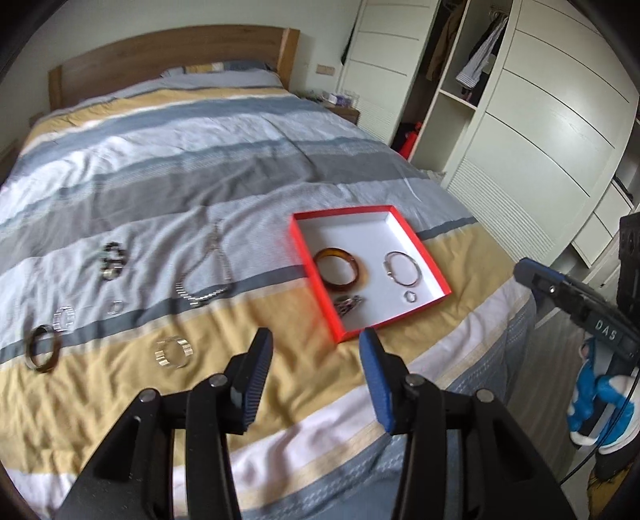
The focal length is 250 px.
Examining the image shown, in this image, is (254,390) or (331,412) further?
(331,412)

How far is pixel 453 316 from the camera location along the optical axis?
1.187 ft

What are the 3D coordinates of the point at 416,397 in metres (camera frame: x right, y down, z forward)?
(0.033, 0.043, 0.069)

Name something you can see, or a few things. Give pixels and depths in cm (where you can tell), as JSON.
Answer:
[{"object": "amber bangle", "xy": [337, 267]}, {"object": "silver chain", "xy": [208, 280]}, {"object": "clear ring", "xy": [173, 352]}, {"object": "blue-and-white glove", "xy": [600, 404]}, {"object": "red-rimmed box", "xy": [380, 243], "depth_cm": 43.3}, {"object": "watch", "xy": [349, 305], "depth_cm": 33.8}]

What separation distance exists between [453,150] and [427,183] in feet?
4.364

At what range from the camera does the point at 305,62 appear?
1.446 metres

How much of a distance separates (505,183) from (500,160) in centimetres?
12.2

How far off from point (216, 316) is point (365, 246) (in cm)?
27.0

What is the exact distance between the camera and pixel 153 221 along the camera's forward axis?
0.352 m

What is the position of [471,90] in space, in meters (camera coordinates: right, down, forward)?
(0.872, -1.008, 0.894)

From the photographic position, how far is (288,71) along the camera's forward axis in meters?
1.391

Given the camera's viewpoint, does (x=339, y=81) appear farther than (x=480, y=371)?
Yes

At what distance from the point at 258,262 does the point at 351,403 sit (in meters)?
0.229

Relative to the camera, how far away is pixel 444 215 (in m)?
0.541

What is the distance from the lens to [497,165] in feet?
2.997

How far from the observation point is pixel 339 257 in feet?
1.287

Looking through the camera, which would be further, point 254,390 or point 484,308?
point 484,308

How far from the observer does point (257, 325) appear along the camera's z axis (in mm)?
284
